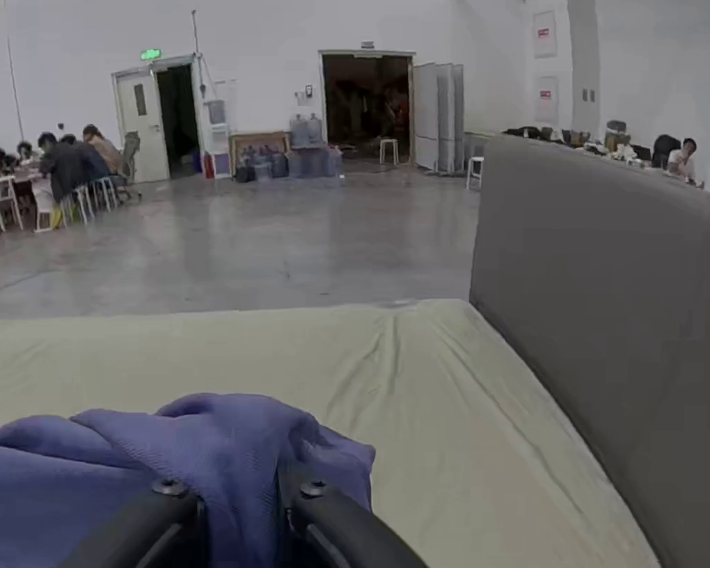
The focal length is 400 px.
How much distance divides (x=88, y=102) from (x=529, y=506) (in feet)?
24.199

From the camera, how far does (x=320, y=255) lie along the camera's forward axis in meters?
3.171

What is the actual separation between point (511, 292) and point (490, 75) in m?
7.347

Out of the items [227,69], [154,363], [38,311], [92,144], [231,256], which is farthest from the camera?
[227,69]

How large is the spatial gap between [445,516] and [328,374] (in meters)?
0.427

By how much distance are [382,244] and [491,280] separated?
235.6cm

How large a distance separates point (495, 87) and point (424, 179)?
280.6 centimetres

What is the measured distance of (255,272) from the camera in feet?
9.226

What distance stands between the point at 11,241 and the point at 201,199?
2548 mm

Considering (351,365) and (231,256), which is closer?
(351,365)

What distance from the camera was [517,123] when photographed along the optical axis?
723.1 cm

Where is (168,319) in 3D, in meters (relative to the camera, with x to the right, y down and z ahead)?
(-0.544, 0.106, 1.064)

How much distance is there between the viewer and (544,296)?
2.834 feet

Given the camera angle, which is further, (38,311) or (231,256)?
(231,256)

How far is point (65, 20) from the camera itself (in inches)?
172.81

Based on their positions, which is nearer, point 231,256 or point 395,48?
point 231,256

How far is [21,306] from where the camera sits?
2.098 m

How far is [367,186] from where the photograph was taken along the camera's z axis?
5599 mm

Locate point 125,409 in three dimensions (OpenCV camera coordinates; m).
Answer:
(-0.474, 0.273, 0.708)

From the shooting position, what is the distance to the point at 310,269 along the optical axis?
9.607 feet

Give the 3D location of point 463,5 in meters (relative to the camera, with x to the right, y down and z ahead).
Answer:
(2.361, -5.012, 6.149)

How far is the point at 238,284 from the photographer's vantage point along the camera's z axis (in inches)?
103.40

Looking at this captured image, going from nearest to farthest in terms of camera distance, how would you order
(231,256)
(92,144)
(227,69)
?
(231,256) → (92,144) → (227,69)
